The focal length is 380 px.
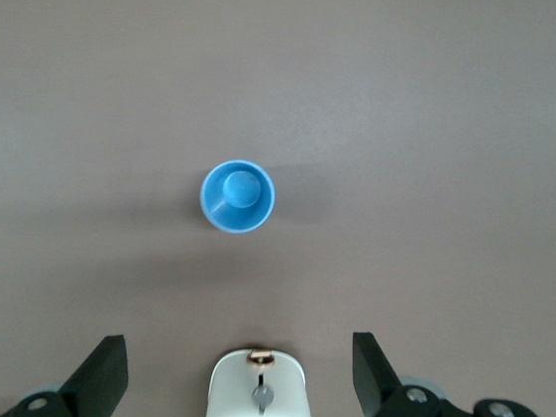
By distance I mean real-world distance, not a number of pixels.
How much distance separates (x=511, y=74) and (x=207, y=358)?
23.30 inches

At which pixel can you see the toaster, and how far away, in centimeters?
(258, 398), 43.9 centimeters

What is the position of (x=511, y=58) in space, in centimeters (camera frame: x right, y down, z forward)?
(31.9, -20.4, 52.5)

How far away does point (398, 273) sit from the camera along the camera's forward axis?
22.23 inches

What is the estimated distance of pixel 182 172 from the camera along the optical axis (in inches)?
20.97

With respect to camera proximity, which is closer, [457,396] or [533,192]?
[533,192]

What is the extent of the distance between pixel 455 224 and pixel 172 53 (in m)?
0.46

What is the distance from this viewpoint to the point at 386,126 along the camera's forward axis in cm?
53.3

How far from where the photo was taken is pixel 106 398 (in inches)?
5.10

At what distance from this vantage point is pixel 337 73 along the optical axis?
52.0 centimetres

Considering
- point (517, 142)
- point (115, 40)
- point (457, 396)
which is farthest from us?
point (457, 396)

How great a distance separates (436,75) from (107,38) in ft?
1.48

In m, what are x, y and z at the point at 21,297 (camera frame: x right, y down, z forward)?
(-0.378, 0.132, 0.550)

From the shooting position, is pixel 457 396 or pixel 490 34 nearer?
pixel 490 34

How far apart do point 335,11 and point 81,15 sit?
1.117 feet

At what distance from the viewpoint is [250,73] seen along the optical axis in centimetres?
51.6

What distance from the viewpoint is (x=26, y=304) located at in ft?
1.81

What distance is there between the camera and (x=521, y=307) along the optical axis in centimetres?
57.9
